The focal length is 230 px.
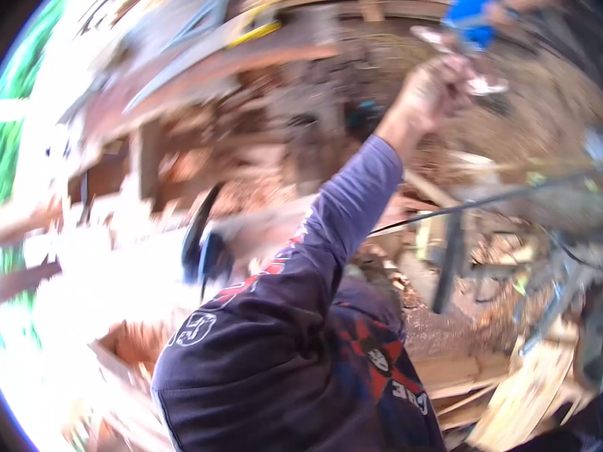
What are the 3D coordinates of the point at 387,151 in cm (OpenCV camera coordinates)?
(11.8, -10.5, 29.5)

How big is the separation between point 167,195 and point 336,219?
1.46 m

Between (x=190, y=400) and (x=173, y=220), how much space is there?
0.83m

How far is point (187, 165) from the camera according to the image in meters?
1.32

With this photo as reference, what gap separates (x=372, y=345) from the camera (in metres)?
0.34

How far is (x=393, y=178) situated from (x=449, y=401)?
171.1cm

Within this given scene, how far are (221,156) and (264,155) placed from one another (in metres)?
0.30

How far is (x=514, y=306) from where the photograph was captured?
1.21 metres

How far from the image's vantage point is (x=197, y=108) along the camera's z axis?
1189 millimetres

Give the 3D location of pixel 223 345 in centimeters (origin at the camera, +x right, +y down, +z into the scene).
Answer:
(-5.9, 8.6, 14.7)

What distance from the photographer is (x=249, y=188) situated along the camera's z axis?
1428mm

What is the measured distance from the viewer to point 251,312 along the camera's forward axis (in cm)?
18.4

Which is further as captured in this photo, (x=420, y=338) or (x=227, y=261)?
(x=420, y=338)

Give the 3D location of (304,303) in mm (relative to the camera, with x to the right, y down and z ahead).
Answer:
(2, 80, 232)

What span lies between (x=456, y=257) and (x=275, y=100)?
1.14m

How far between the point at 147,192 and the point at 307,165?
0.69m

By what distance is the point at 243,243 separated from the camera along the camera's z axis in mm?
724

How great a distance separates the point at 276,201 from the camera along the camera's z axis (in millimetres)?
1427

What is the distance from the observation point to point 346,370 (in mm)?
197
